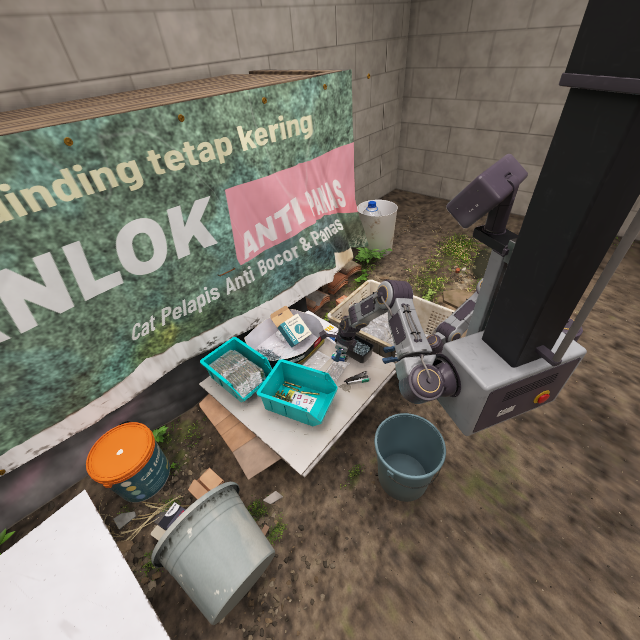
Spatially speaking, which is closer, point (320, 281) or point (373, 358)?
point (373, 358)

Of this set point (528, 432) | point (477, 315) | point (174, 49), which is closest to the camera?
point (477, 315)

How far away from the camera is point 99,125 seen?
3.089 feet

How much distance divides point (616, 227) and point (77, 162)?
1.29 metres

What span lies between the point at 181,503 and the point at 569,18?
10.996 feet

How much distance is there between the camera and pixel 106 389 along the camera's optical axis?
1.24 meters

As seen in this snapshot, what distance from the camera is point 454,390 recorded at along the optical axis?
0.82m

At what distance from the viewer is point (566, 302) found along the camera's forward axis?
0.66 m

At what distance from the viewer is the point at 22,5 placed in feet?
3.67

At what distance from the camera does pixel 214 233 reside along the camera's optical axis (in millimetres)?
1304

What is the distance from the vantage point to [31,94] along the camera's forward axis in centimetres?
121.5

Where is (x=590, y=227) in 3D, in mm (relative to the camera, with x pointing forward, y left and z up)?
(543, -442, 151)

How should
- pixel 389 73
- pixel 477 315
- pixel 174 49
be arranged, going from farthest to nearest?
pixel 389 73, pixel 174 49, pixel 477 315

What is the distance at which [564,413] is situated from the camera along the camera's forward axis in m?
1.41

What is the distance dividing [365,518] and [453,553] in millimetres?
292

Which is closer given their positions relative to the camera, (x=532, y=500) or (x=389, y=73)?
(x=532, y=500)

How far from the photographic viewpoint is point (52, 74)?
1.24 m

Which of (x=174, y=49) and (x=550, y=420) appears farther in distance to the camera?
(x=174, y=49)

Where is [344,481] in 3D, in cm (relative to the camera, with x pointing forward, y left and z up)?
(126.3, -9.3, -61.4)

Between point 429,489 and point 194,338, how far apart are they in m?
1.11

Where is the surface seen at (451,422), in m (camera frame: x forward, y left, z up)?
(1.417, -0.561, -0.437)

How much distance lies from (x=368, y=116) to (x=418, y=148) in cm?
65.3

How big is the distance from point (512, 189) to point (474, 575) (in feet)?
3.65
